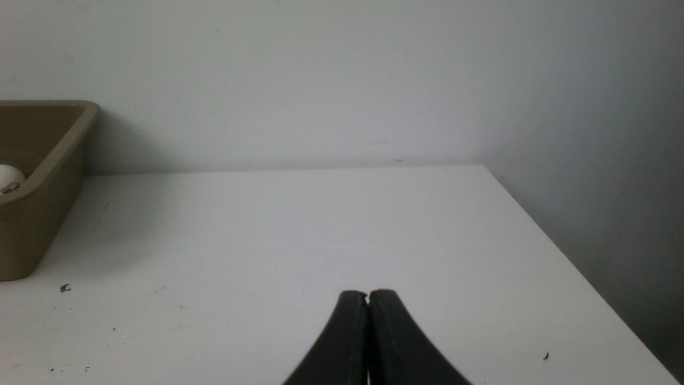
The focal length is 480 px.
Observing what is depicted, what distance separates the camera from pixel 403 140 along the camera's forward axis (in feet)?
2.06

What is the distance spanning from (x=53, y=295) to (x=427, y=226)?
34.9 centimetres

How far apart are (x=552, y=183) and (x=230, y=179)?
0.45 metres

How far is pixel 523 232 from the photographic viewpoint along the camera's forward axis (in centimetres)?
51.6

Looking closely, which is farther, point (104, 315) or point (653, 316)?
point (653, 316)

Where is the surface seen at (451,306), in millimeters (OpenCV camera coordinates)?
(84, 89, 411)

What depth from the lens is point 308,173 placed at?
0.61 meters

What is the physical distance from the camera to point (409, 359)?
0.272 feet

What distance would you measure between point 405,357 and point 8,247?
0.41 meters

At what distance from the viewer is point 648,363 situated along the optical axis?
1.199 feet

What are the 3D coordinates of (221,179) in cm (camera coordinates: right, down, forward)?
(-15.8, -2.6, 58.6)

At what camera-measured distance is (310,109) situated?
58.6 centimetres

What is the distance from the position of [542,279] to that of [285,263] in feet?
0.78

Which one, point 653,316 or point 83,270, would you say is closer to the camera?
point 83,270

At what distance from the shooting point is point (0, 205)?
1.136 feet

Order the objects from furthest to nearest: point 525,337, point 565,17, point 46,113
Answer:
point 565,17 → point 46,113 → point 525,337

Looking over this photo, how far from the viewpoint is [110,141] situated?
56.7 cm

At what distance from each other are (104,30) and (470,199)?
438 mm

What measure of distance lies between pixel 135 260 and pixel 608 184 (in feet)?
2.11

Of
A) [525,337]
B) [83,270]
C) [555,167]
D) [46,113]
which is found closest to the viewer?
[525,337]

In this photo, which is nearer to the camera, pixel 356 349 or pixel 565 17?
pixel 356 349

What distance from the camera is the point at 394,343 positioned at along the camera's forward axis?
0.289 ft

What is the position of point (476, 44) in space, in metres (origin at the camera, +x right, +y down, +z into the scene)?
(0.147, -0.185, 0.575)
